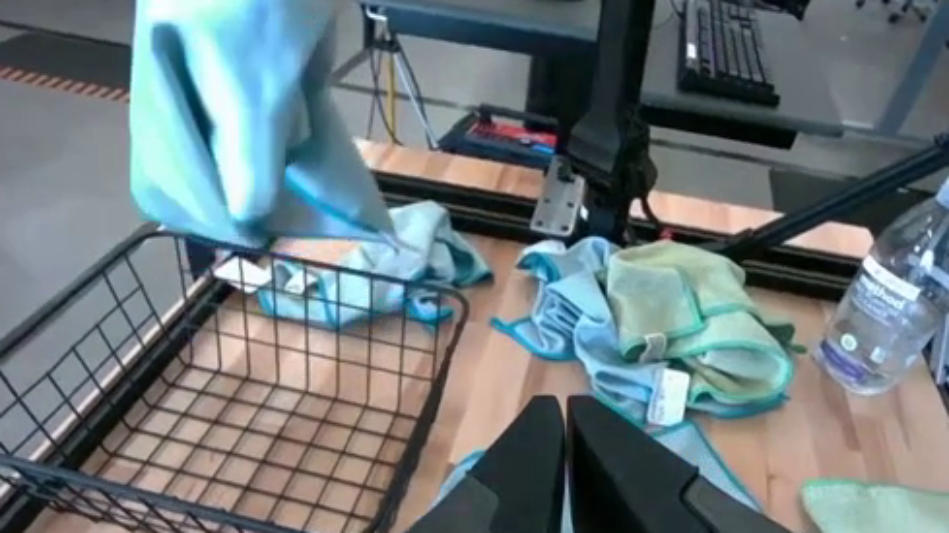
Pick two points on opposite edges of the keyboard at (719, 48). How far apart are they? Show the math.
Physical span ≈ 14.7 cm
Edge pixels: (680, 43), (762, 55)
Span in pixels = √((762 − 680)² + (55 − 43)²) = 83 px
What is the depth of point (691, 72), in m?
0.989
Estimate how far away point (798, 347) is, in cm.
64.7
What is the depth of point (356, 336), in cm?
61.3
